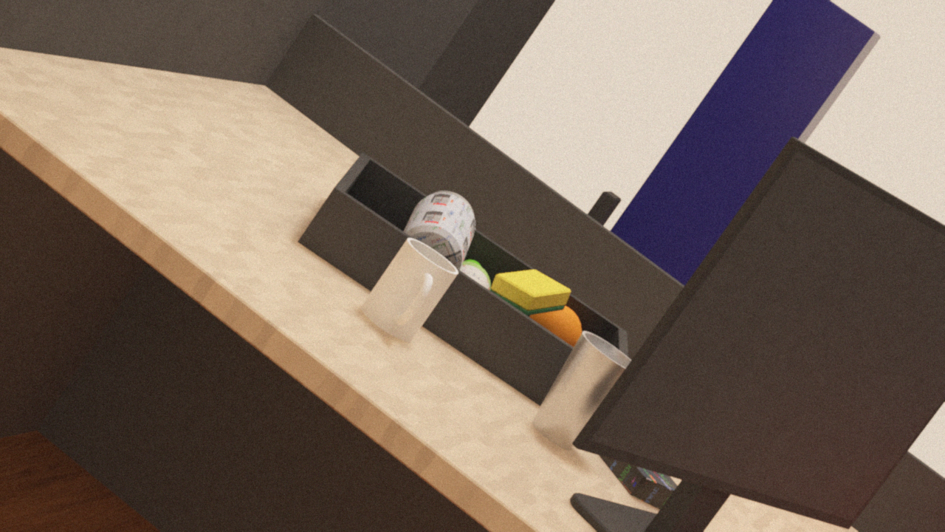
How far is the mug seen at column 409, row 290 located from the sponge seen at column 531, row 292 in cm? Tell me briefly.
It's about 26 cm.
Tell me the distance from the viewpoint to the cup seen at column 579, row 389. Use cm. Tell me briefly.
The cup seen at column 579, row 389 sits about 236 cm away.
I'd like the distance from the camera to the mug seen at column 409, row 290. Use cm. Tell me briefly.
Around 235 cm.
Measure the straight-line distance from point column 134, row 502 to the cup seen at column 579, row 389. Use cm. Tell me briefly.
111 cm or so.
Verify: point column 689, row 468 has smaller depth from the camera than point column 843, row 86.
yes
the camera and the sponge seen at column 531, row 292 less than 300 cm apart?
yes
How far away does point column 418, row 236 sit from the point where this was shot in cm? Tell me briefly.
249 cm from the camera.
